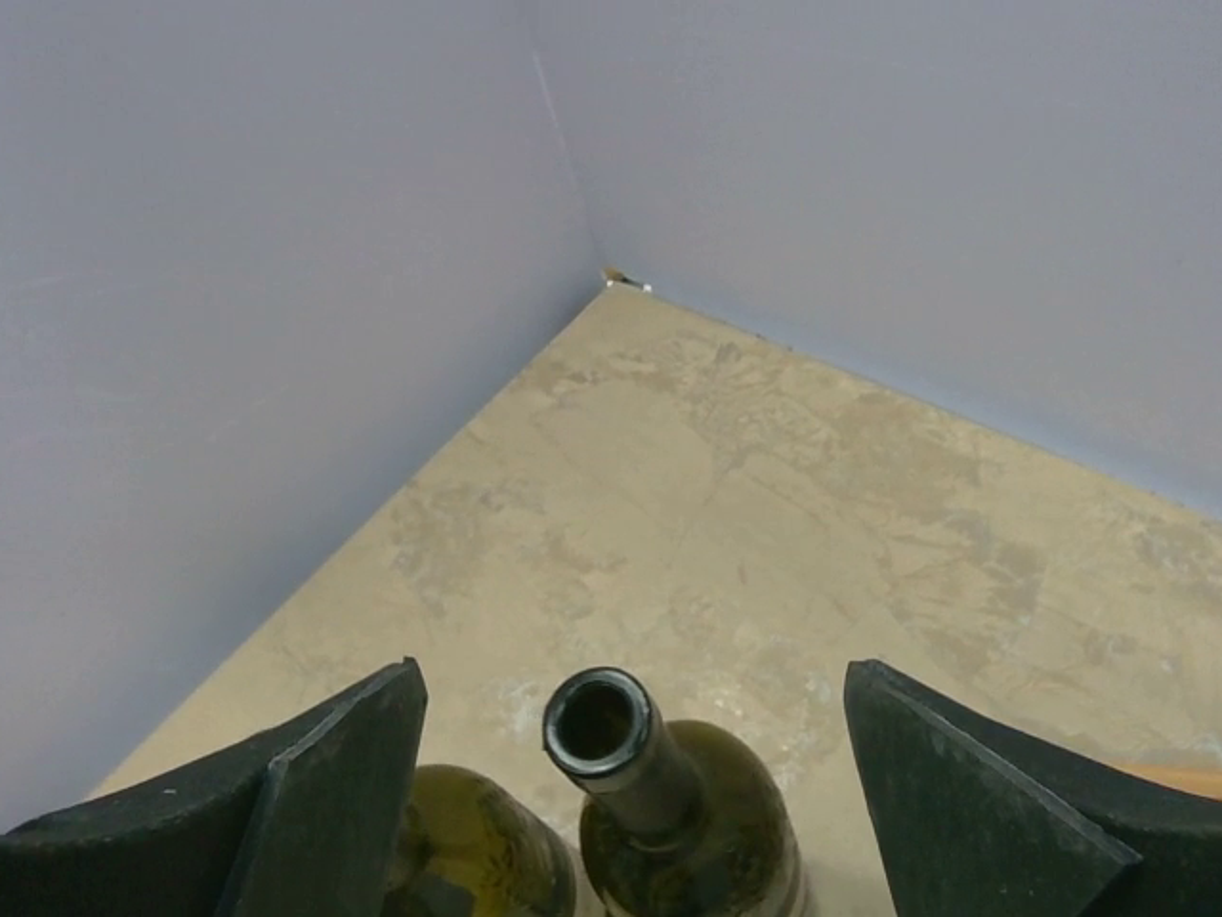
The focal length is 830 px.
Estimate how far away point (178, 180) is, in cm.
49.6
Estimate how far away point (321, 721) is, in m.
0.102
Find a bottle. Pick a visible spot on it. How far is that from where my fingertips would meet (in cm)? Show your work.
Where the fingertips would meet: pixel (633, 673), depth ≈ 14.6 cm
Bottle: pixel (690, 851), depth ≈ 26.1 cm
Forward = object depth − fingertip depth = 26.1 − 14.6 = 11.5 cm
Right of the fingertips ≈ 1.6 cm
Down from the fingertips ≈ 8.5 cm
Total distance = √(forward² + right² + down²) = √(11.5² + 1.6² + 8.5²) = 14.4 cm
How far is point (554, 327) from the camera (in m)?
0.780
